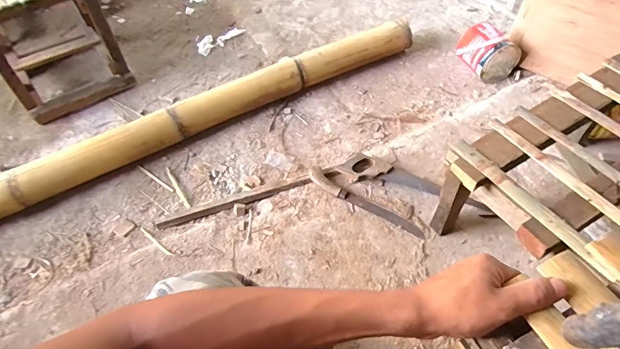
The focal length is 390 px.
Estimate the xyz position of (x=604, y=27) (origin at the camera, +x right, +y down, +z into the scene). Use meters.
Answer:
(0.928, -0.462, 1.216)

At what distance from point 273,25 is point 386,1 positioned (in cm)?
55.1

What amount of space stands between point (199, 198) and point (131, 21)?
1.194 metres

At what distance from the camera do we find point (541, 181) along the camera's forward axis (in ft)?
3.610

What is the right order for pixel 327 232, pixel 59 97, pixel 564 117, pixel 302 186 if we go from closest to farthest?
pixel 564 117, pixel 327 232, pixel 302 186, pixel 59 97

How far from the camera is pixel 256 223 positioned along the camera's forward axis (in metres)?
1.085

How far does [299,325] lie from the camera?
331 millimetres

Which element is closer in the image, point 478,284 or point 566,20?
point 478,284

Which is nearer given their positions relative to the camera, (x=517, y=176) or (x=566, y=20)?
(x=517, y=176)

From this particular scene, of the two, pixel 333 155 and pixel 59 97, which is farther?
pixel 59 97

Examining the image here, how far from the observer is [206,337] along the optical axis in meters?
0.321

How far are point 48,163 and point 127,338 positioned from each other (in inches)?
39.89

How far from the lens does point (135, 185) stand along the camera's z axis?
123.1 centimetres

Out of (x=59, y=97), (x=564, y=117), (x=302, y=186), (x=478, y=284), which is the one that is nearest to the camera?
(x=478, y=284)

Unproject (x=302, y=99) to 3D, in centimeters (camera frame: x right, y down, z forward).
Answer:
(-2.9, -28.5, 145.9)

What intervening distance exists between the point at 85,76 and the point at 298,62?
85.7 cm

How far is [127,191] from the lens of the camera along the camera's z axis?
1214 millimetres

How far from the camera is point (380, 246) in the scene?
3.323ft

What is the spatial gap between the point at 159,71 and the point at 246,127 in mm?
533

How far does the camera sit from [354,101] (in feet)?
4.664

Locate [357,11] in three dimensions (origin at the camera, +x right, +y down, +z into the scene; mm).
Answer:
(221, -754, 1788)

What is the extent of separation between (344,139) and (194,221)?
1.809ft

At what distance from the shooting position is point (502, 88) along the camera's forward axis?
1.373 m
